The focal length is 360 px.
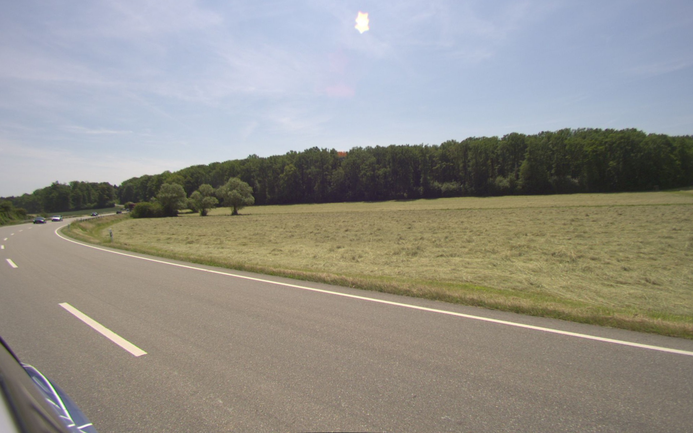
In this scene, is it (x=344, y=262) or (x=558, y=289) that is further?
(x=344, y=262)

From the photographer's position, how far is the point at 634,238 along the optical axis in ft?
69.7

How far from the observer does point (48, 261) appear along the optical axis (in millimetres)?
14131

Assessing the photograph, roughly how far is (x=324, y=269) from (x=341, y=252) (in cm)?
464

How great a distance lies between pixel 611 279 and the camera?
1083 centimetres

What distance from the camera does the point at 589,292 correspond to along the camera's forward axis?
9.49 metres

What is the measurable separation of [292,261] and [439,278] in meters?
8.34

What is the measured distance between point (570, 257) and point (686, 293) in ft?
19.0

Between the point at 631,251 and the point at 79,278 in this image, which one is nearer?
the point at 79,278

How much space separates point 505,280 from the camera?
10.7 metres

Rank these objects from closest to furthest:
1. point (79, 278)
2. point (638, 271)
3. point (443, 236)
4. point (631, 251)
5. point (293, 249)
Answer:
point (79, 278)
point (638, 271)
point (631, 251)
point (293, 249)
point (443, 236)

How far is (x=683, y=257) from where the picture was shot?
46.2ft

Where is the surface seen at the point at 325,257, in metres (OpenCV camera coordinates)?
(-0.80, 2.09, 18.55)

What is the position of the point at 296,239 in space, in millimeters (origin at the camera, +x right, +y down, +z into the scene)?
(-3962, 2075, 32114)

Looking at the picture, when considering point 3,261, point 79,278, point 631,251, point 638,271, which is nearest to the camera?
point 79,278

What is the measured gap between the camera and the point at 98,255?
16587mm

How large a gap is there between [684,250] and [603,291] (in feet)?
35.2

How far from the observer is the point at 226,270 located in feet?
36.0

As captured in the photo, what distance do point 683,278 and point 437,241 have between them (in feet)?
40.4

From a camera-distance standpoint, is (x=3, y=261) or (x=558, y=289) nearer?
(x=558, y=289)

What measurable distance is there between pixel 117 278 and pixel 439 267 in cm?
1067

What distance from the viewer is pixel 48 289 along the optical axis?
8160mm

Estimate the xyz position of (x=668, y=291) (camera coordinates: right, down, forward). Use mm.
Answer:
(8596, 1942, 9442)
